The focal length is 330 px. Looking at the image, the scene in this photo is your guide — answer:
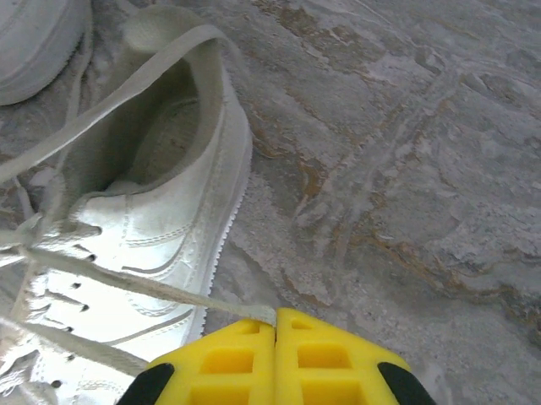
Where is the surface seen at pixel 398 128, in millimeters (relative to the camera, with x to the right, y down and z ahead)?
(100, -59, 259)

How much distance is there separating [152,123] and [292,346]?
17.2cm

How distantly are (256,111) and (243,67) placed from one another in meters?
0.044

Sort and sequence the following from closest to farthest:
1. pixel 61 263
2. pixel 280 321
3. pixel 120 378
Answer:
pixel 280 321
pixel 61 263
pixel 120 378

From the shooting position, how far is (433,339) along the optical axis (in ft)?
0.705

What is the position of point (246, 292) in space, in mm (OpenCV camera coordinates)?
(-17, 60, 223)

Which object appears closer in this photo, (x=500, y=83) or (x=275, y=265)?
(x=275, y=265)

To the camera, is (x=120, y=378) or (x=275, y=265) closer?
(x=120, y=378)

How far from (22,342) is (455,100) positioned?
319 millimetres

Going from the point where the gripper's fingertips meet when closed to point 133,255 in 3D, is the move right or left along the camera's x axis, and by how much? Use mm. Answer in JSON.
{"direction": "left", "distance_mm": 63}

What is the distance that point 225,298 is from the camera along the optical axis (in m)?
0.222

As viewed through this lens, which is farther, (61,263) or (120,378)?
(120,378)

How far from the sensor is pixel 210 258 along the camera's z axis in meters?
0.200

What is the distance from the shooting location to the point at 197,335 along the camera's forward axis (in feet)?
0.667

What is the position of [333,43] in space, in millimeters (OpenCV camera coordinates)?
(53, -137, 282)

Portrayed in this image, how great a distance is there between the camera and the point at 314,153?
0.252 m

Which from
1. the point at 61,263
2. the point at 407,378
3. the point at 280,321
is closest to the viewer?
the point at 407,378

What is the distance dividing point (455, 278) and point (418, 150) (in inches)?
3.85

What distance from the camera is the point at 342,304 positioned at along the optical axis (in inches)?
8.70

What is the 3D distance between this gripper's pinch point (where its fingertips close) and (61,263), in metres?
0.090

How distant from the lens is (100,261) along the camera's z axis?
139 millimetres

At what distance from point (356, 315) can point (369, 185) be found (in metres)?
0.093

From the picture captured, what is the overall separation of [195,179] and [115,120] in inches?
2.08

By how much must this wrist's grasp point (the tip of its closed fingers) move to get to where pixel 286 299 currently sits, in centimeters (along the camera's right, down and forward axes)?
(0.9, 3.0, 12.8)

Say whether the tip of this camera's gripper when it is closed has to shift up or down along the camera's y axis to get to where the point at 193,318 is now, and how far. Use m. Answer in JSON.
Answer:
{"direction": "down", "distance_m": 0.032}

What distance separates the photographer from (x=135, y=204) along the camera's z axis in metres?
0.139

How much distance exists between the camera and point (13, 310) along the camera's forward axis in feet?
0.447
